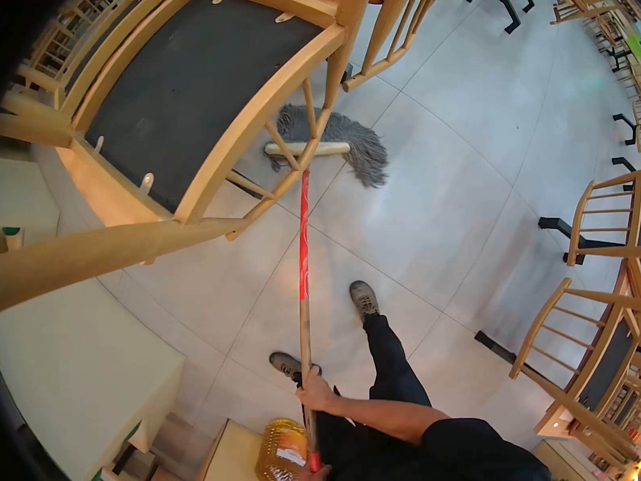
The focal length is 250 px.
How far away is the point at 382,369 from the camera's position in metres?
0.64

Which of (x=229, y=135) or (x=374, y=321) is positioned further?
(x=374, y=321)

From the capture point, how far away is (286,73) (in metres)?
0.24

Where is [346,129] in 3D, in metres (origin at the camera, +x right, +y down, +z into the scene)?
(0.103, -0.495, 1.025)

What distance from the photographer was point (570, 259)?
60.7 cm

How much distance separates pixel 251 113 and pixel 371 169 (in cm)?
87.1

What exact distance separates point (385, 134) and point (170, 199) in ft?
3.28

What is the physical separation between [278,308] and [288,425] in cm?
74.1

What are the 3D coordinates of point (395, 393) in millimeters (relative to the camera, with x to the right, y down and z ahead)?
(178, 385, 516)

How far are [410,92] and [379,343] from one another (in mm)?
1165

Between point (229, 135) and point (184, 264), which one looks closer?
point (229, 135)

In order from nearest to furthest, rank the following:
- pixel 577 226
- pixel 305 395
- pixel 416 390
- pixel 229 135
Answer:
pixel 229 135, pixel 305 395, pixel 416 390, pixel 577 226

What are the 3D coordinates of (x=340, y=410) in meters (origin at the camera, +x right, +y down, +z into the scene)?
(0.029, 0.334, 0.402)

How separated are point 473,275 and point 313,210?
2.804 ft

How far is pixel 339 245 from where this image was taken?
1.07m

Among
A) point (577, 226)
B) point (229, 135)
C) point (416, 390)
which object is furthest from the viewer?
point (577, 226)

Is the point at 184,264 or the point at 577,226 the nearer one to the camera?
the point at 577,226

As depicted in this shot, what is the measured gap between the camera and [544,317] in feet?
2.08

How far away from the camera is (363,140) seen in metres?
1.03

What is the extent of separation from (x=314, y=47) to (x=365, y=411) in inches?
22.96

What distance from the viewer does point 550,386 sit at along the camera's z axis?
1.374 feet

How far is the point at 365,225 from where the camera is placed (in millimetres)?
1075

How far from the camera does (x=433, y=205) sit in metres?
1.06
